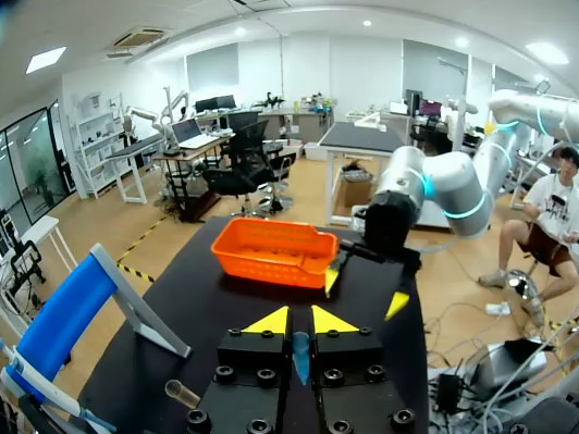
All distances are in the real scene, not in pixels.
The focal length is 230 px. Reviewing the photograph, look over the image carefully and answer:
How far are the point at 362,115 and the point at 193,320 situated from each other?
3.563 metres

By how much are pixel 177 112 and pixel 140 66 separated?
1.602 meters

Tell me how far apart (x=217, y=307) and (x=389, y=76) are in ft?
16.534

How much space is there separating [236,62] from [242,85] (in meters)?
0.601

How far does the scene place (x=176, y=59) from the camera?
439.5 cm

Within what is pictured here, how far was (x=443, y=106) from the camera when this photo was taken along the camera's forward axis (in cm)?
364.1

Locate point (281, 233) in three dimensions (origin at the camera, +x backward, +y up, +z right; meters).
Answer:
(-0.626, -0.044, -0.022)

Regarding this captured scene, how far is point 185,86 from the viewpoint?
188.97 inches

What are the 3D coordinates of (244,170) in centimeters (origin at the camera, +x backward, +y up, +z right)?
(-183.9, 38.1, -36.9)

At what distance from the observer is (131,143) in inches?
151.38

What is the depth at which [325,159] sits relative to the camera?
358.1 cm

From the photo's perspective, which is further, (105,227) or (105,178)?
(105,178)

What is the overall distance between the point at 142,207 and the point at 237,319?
286.0 centimetres

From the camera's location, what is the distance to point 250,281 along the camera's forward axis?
56.4cm

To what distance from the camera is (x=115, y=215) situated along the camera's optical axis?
2478 millimetres

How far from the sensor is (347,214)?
2.253 m

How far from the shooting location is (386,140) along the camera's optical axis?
5.966 feet

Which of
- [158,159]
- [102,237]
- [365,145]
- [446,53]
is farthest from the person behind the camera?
[446,53]

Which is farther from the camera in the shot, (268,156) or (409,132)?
(409,132)

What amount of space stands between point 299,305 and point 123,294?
14.43 inches

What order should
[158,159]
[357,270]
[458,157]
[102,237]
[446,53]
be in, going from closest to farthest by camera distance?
1. [458,157]
2. [357,270]
3. [158,159]
4. [102,237]
5. [446,53]

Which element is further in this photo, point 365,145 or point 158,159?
point 158,159

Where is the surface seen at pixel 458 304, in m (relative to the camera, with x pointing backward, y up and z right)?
(-1.212, -0.604, 1.175)
